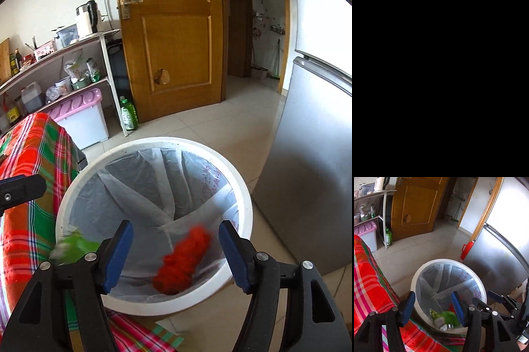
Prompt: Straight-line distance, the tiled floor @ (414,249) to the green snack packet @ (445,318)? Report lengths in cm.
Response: 99.7 cm

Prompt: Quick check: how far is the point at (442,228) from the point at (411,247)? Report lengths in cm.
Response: 109.8 cm

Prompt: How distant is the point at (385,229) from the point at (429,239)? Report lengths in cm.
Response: 71.8 cm

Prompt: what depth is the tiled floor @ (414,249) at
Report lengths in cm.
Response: 102.6 cm

